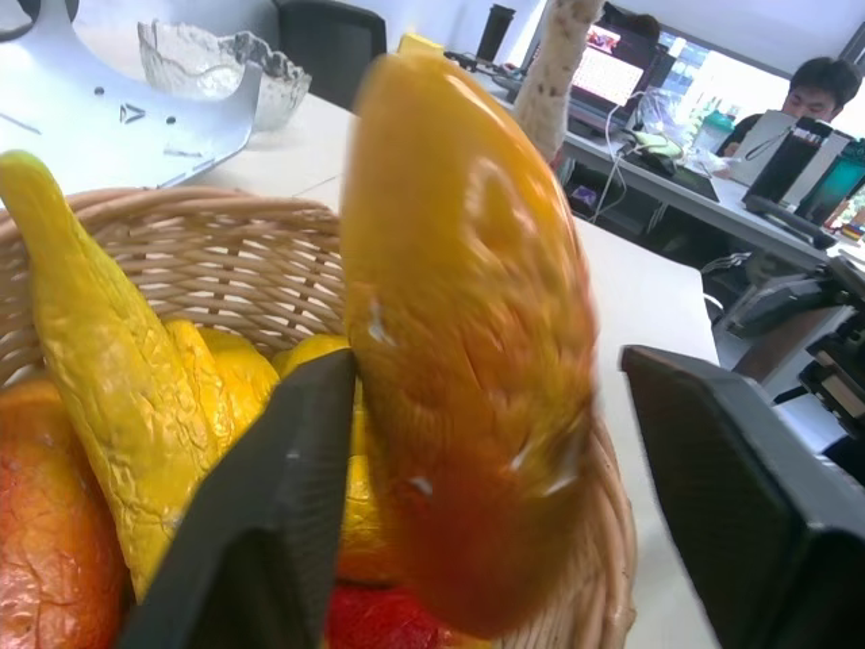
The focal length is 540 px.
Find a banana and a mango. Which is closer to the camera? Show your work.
Banana: pixel (102, 379), depth ~ 15.0 cm
Mango: pixel (468, 352), depth ~ 8.0 cm
Comparison: 8.0 < 15.0
Closer: mango
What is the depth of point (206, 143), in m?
0.403
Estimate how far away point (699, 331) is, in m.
0.546
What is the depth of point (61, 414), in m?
0.161
